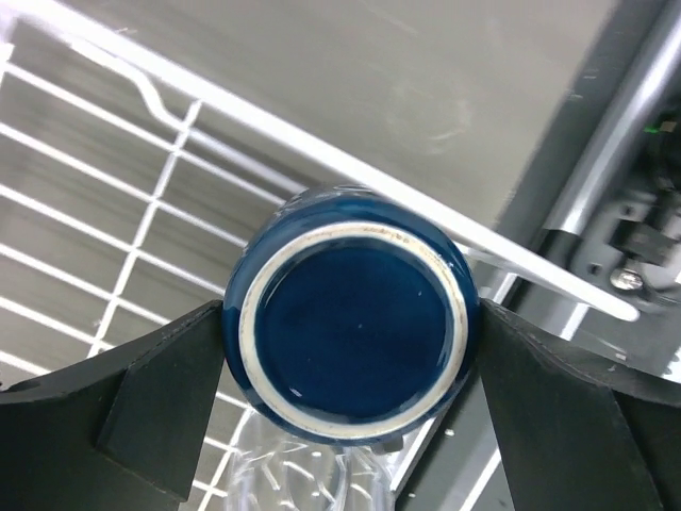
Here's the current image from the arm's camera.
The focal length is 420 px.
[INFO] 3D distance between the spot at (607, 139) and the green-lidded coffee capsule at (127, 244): Not visible
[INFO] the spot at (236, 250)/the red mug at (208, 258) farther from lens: Not in view
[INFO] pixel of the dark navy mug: (358, 351)
